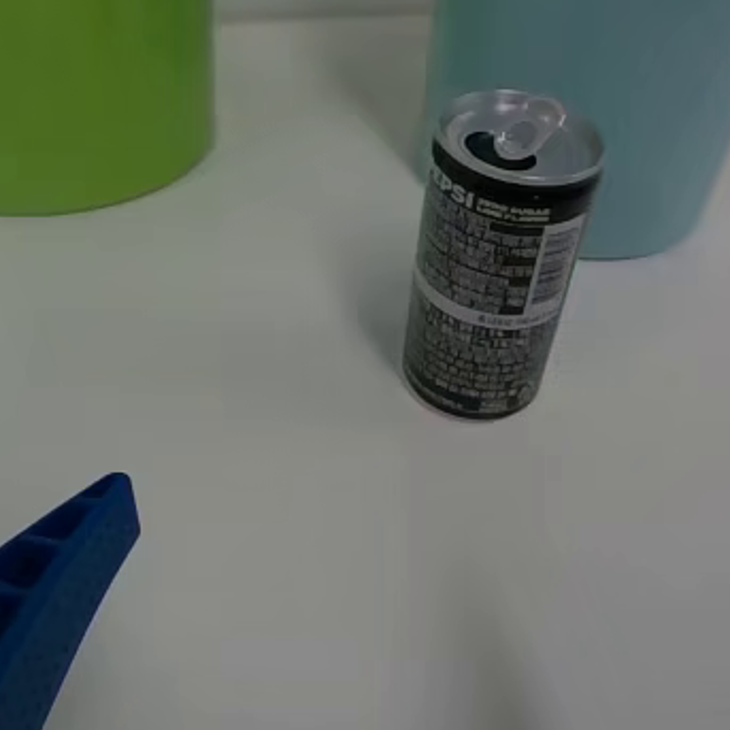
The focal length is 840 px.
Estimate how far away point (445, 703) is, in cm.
21.4
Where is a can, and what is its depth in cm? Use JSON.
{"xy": [499, 256], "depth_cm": 24.8}
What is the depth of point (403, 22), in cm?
56.2
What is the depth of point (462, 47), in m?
0.354
